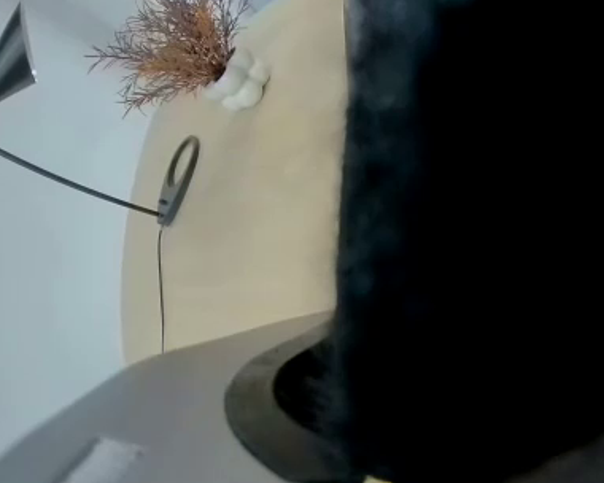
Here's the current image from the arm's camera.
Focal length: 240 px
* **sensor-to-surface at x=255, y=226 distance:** 33.7 centimetres
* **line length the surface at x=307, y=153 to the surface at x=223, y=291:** 23.3 centimetres
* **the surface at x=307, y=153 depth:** 29.0 centimetres
